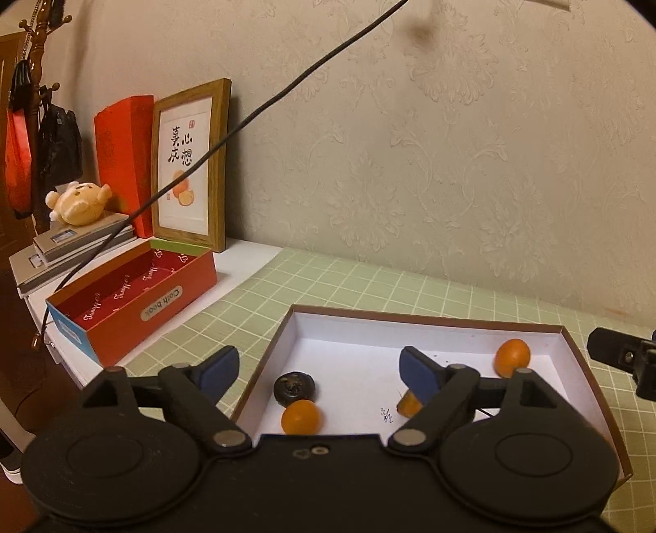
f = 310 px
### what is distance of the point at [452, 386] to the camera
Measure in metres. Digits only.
0.083

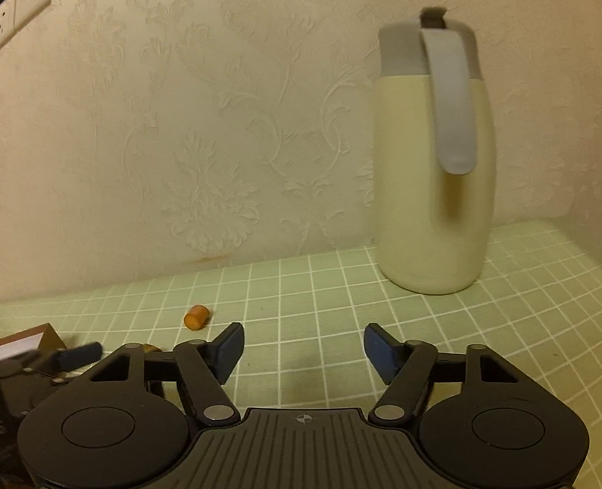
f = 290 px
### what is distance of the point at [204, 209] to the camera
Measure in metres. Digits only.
0.369

